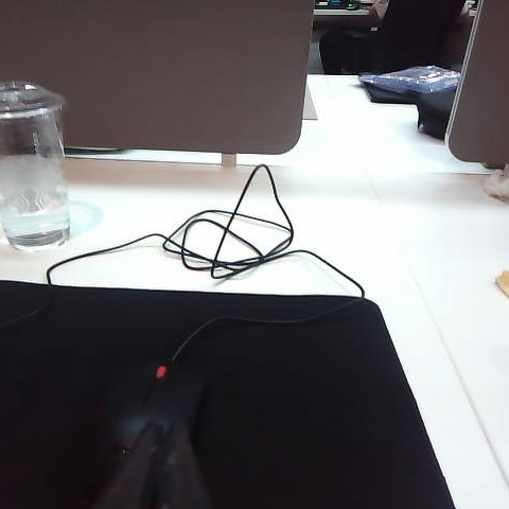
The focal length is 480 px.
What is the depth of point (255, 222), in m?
0.568
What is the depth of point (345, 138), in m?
0.856
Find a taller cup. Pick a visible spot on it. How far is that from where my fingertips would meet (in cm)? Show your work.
Where the fingertips would meet: at (167, 440), depth ≈ 9.6 cm
Taller cup: at (12, 117), depth ≈ 42.1 cm
Forward = object depth - fingertip depth = 42.1 - 9.6 = 32.5 cm
Right of the fingertips ≈ -16.5 cm
Down from the fingertips ≈ -15.5 cm
Total distance = √(forward² + right² + down²) = √(32.5² + (-16.5)² + (-15.5)²) = 39.6 cm
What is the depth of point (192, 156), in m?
0.756
